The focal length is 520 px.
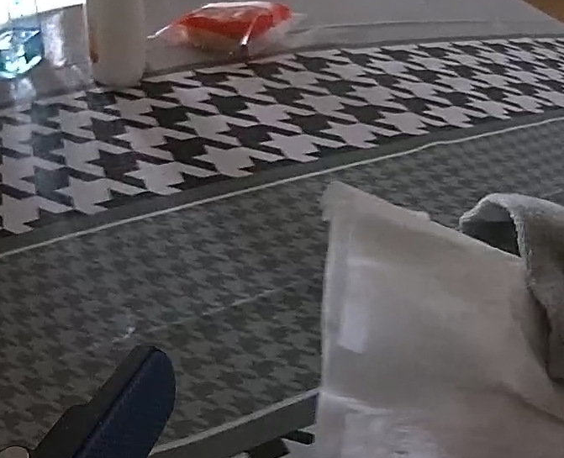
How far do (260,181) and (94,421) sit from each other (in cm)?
17.2

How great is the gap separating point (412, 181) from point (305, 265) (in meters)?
0.080

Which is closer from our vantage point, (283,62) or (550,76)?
(283,62)

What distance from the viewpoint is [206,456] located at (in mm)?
149

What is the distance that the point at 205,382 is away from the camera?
0.168 meters

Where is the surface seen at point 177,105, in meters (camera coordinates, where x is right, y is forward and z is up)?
(-0.062, 0.292, 0.070)

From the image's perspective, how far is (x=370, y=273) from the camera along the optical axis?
0.140 metres

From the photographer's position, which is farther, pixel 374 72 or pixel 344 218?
pixel 374 72

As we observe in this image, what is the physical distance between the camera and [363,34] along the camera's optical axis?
15.20 inches

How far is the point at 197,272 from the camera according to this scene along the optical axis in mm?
203

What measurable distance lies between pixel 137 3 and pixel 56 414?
0.224m

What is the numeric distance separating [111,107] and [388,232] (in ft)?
0.670

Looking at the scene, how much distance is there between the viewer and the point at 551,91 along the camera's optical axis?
350 mm

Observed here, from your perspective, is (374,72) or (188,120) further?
(374,72)

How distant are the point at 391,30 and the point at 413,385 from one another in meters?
0.343

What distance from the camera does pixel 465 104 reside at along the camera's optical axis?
31.7 centimetres

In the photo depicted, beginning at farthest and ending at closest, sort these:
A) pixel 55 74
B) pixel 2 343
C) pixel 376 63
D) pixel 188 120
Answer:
pixel 376 63 > pixel 55 74 > pixel 188 120 > pixel 2 343

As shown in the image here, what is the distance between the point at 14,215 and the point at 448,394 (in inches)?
7.79

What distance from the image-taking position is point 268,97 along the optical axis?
0.303 metres

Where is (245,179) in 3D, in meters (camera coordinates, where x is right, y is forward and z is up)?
(-0.017, 0.246, 0.023)

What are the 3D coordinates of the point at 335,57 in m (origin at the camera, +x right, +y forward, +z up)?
(0.036, 0.350, 0.121)

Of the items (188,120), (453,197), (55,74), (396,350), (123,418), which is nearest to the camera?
(123,418)

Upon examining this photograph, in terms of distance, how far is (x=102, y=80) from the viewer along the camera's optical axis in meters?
0.299
